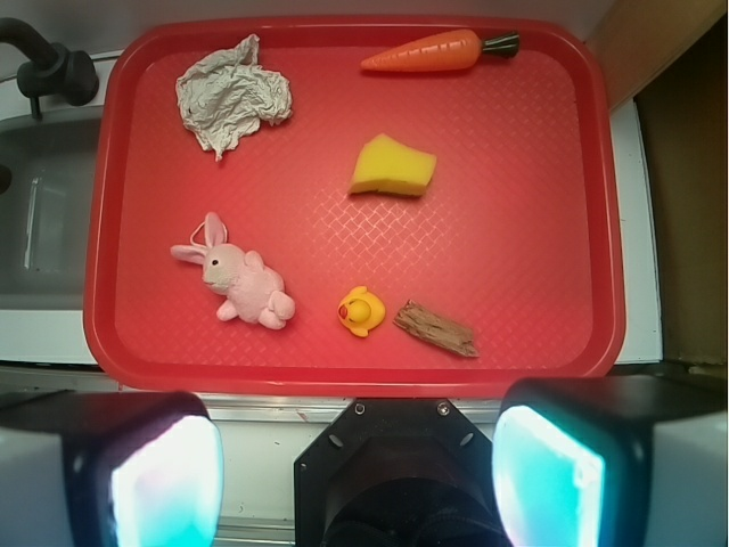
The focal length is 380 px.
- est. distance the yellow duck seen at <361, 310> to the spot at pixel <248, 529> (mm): 201
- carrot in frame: Yes
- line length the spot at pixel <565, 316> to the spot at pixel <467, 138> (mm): 169
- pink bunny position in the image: <238, 277>
